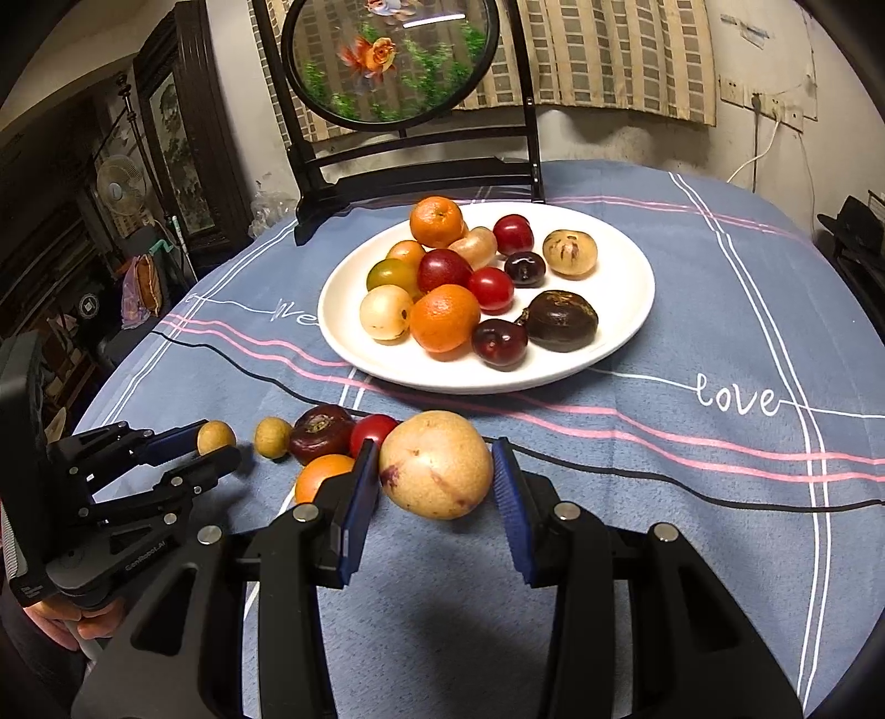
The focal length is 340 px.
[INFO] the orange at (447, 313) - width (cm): 4.3
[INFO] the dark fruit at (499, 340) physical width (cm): 3.2
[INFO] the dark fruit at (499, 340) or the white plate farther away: white plate
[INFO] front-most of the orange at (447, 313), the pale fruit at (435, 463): pale fruit
